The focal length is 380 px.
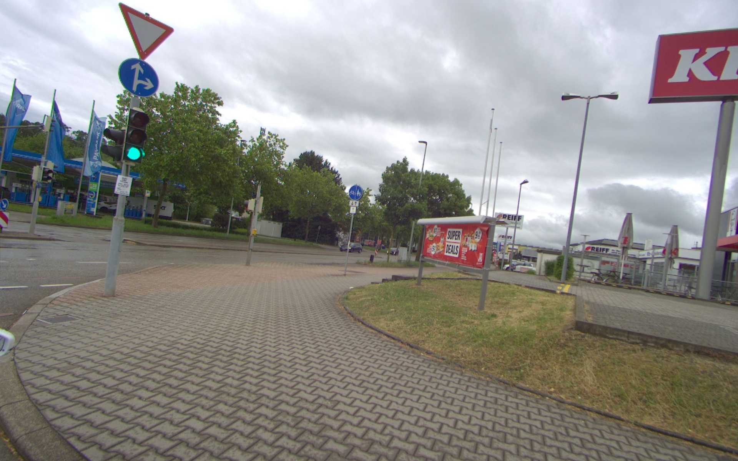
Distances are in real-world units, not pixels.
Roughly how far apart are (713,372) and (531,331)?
1923mm

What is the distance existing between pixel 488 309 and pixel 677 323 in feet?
11.7

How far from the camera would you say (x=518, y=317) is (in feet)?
21.1

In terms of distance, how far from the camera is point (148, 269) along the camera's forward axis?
35.5ft

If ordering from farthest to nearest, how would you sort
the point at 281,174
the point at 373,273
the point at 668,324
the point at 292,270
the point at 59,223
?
the point at 281,174, the point at 59,223, the point at 373,273, the point at 292,270, the point at 668,324

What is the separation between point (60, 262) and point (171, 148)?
22.2 meters

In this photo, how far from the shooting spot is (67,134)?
110 ft

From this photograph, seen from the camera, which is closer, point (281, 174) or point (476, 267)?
point (476, 267)

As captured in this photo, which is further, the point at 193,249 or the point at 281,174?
the point at 281,174

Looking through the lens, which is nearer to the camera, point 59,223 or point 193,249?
point 193,249

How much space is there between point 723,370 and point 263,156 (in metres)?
42.3

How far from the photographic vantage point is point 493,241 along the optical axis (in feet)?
22.2

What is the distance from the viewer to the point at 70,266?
31.9 ft

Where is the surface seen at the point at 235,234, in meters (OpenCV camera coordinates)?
(-17.37, -0.80, 48.87)

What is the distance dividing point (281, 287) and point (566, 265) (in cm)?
1166

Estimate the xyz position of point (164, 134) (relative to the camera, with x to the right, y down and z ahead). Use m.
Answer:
(-19.18, -9.52, 35.33)

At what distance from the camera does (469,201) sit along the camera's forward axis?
34746 millimetres

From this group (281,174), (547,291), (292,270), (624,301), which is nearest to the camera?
(547,291)

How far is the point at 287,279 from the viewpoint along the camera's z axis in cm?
1163

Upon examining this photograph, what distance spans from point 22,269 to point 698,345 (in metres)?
12.6

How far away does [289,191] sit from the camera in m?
45.8

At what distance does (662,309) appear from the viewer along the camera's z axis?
9.63 meters

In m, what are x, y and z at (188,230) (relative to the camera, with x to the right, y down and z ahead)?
(-18.56, -0.99, 38.75)
